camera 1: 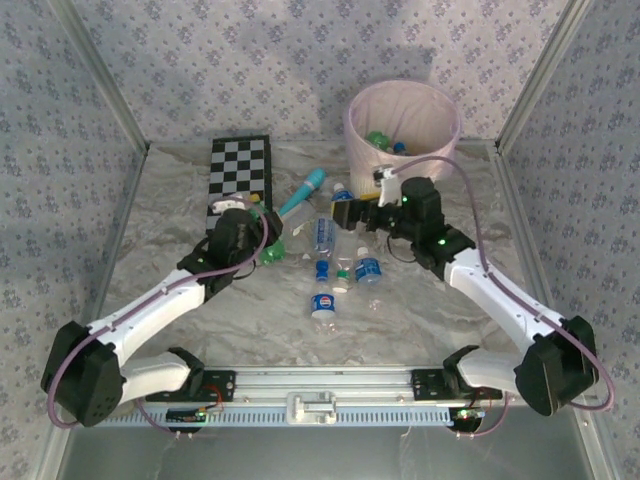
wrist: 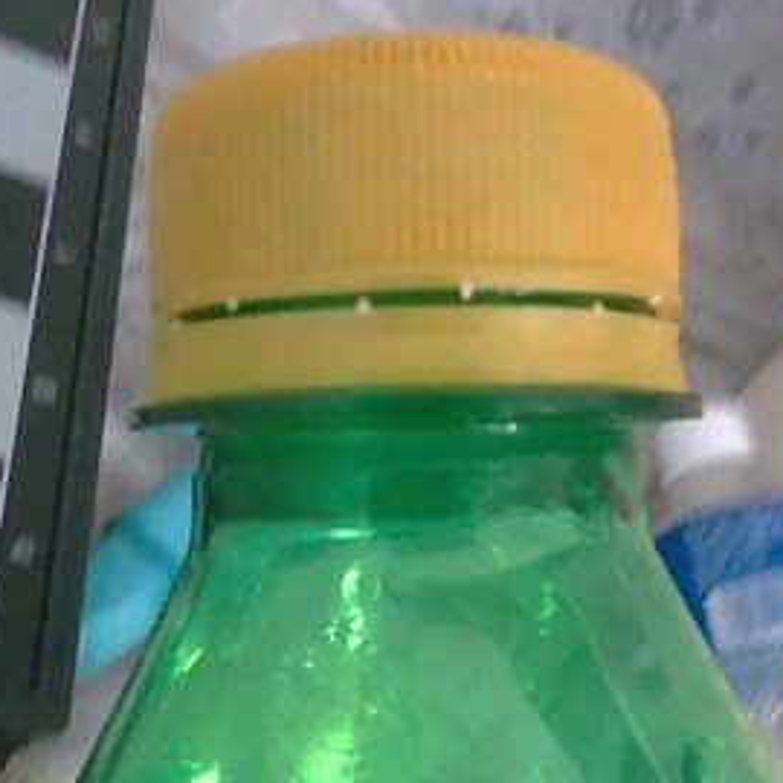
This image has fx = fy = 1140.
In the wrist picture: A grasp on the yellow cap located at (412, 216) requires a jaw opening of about 1.8 cm.
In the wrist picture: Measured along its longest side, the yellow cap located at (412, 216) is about 3.0 cm.
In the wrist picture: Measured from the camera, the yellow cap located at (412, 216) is 5.5 cm away.
